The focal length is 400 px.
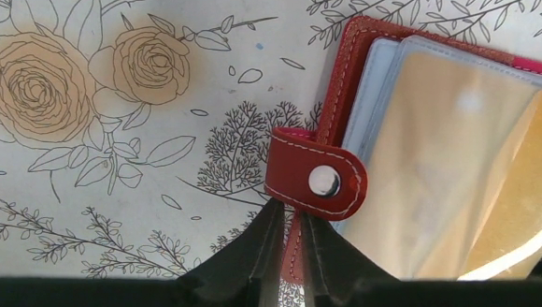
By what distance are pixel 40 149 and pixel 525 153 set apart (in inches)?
6.73

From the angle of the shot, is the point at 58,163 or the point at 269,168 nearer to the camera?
the point at 269,168

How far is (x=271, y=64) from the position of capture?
136mm

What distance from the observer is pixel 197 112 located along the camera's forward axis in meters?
0.143

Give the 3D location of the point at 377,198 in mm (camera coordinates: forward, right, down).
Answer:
(139, 38, 16)

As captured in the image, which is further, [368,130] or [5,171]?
[5,171]

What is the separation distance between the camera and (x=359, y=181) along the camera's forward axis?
11.3 cm

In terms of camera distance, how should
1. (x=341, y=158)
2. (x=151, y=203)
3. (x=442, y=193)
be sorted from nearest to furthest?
(x=341, y=158)
(x=442, y=193)
(x=151, y=203)

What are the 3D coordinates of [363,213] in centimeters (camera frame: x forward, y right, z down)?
(14.1, 3.3, 2.1)

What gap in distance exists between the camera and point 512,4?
0.411ft

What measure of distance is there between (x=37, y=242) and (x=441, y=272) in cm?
15.8

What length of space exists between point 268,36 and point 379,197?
0.067 meters

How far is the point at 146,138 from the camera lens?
0.147 metres

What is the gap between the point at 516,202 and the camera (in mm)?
135

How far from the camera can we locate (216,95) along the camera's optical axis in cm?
14.1

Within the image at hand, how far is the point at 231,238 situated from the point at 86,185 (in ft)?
0.189

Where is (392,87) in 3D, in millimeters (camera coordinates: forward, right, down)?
(126, 39, -21)

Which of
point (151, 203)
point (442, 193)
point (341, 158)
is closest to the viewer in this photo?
point (341, 158)

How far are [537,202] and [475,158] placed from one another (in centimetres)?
2.9

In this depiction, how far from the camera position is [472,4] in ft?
0.413

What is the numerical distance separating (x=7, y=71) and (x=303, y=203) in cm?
11.0

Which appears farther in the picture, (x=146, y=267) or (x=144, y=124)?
(x=146, y=267)

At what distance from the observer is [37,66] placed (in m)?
0.141
